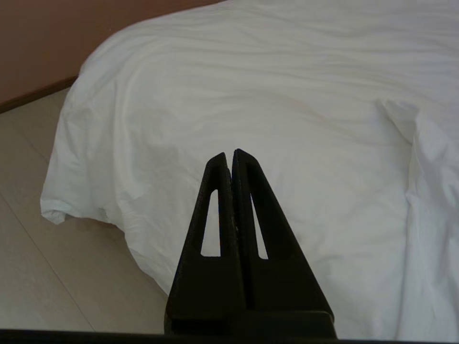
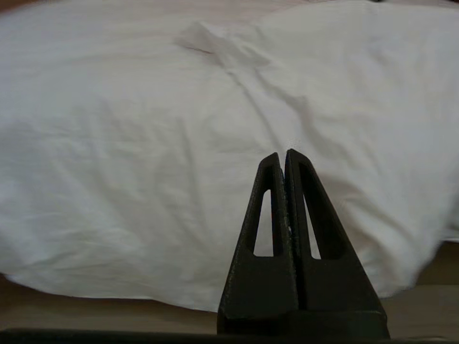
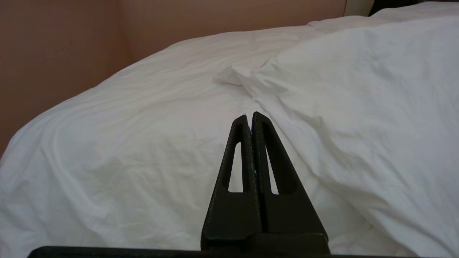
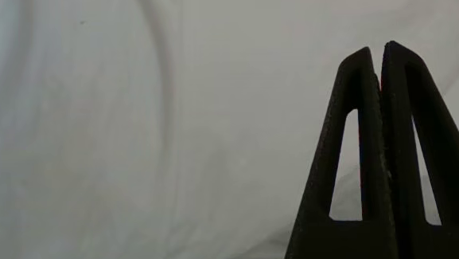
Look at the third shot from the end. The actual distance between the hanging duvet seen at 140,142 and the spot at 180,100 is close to 10.4 centimeters.
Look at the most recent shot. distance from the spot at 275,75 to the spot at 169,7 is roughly 9.9 centimeters
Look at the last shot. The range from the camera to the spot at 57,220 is 42.8 centimeters.
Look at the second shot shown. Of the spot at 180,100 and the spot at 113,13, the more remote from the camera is the spot at 113,13.
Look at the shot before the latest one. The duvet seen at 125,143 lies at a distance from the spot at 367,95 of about 57.3 centimeters.
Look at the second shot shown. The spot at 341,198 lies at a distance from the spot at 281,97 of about 22.3 centimeters.
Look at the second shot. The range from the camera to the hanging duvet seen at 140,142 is 55.6 centimeters.
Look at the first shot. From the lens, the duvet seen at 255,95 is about 62.0 centimeters away.
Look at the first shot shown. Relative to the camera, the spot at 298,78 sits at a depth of 67.8 centimeters.
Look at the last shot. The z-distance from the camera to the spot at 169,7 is 41.8 centimeters.
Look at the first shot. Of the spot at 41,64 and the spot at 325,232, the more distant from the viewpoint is the spot at 41,64.
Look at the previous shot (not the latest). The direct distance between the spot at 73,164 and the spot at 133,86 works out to 40.1 centimeters.
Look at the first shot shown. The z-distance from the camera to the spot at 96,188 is 68.2 centimeters.
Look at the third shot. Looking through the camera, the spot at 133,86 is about 88.2 centimeters away.
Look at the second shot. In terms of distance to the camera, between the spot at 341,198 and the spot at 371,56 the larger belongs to the spot at 371,56.
